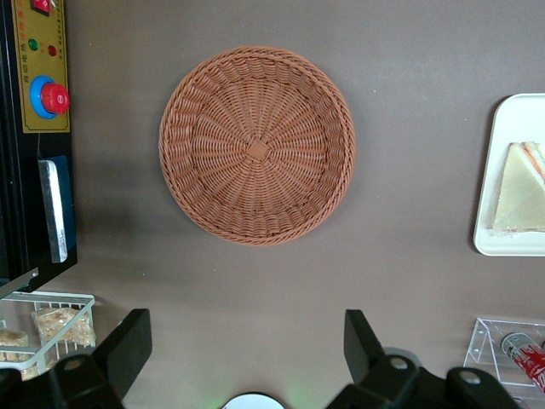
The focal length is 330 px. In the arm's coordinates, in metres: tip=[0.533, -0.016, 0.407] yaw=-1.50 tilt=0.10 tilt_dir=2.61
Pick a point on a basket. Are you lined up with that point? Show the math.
Basket: pixel (258, 140)
Spot straight below the gripper: (279, 181)
Gap right in the picture ~ -0.032 m
Gap up in the picture ~ 0.067 m
Picture right, in the arm's axes = (cos(yaw), sin(yaw)) = (cos(-1.50), sin(-1.50)) = (0.071, -0.997)
Picture up, in the arm's axes = (-sin(yaw), cos(yaw)) = (0.997, 0.071)
Move = gap right * picture right + gap up * picture up = -0.032 * (0.071, -0.997) + 0.067 * (0.997, 0.071) = (0.065, 0.037) m
New position = tip + move = (0.533, -0.016) + (0.065, 0.037) = (0.598, 0.021) m
Distance to move = sqrt(0.065**2 + 0.037**2) = 0.075 m
Lined up (within 0.02 m)? 0.075 >= 0.02, so no
